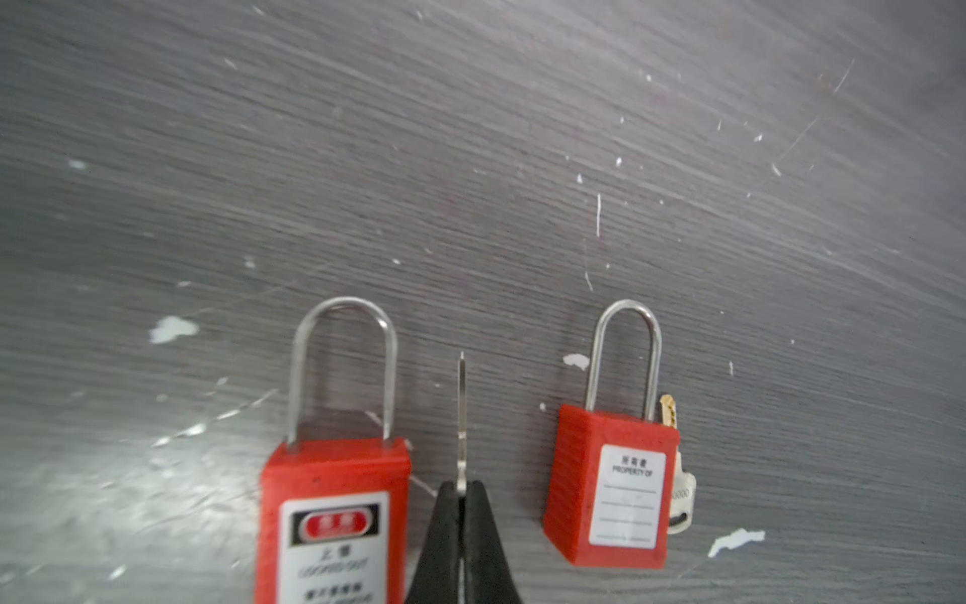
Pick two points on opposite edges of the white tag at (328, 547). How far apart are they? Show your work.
Actual size ≈ 2.8 cm
Edges: (279, 547), (387, 547)
Apparent size = 387 - 279 = 108 px
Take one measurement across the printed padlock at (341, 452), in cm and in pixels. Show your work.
Actual size ≈ 3.8 cm
Edges: (277, 449), (408, 456)
Apparent size = √((408 - 277)² + (456 - 449)²) = 131 px
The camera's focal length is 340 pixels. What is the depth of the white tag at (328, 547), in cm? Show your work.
Depth = focal length · actual size / apparent size = 340 · 2.8 / 108 = 8.8 cm
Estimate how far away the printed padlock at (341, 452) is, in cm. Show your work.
Depth = focal length · actual size / apparent size = 340 · 3.8 / 131 = 9.9 cm
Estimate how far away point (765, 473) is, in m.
0.159
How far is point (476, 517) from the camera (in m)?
0.078
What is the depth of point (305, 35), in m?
0.113
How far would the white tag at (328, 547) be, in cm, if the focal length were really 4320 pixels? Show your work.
Depth = focal length · actual size / apparent size = 4320 · 2.8 / 108 = 112.0 cm
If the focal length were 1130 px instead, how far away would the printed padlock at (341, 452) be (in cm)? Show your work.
Depth = focal length · actual size / apparent size = 1130 · 3.8 / 131 = 32.8 cm
